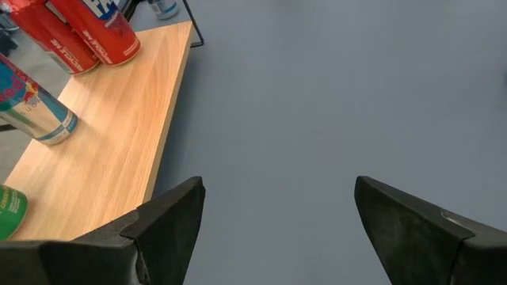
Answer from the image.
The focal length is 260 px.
[request] Scanning upward from the bottom edge of the image, which of the green can near (13,198) or the red can near (34,15) do you hit last?
[reply] the red can
[request] If a tool sits on the left side of the green can near (13,198) in the camera's view and pushes it sideways, will the green can near (13,198) move away from the gripper?
[reply] no
[request] To open up the sideways distance to the green can near (13,198), should the arm shift right or left as seen by the wrist camera?
[reply] right
[request] Measuring distance in pixels from the image's bottom edge, which of the green can near (13,198) or the red can near (34,15) is closer?
[reply] the green can
[request] Splitting the photo down the middle, which half would be safe to throw away if the red can near (34,15) is needed, left or right?
[reply] right
